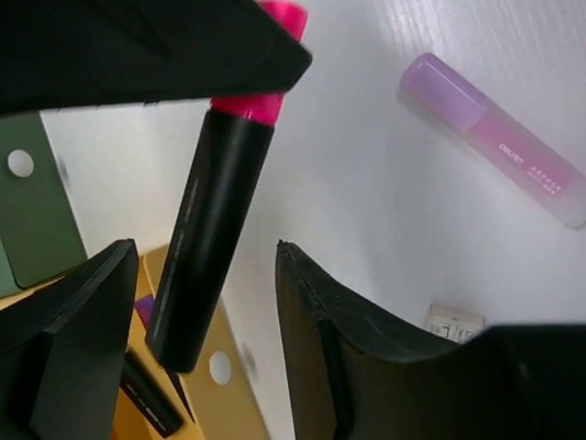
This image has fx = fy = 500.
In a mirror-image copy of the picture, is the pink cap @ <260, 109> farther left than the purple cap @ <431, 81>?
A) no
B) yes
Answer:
A)
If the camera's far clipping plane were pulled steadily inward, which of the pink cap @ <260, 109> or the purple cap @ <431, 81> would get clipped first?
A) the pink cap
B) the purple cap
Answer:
B)
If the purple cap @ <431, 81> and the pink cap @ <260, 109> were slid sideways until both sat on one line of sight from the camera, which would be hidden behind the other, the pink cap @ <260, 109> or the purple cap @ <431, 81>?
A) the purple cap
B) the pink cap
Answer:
A)
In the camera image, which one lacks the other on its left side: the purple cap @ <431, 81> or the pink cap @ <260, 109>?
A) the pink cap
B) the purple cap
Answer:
A)
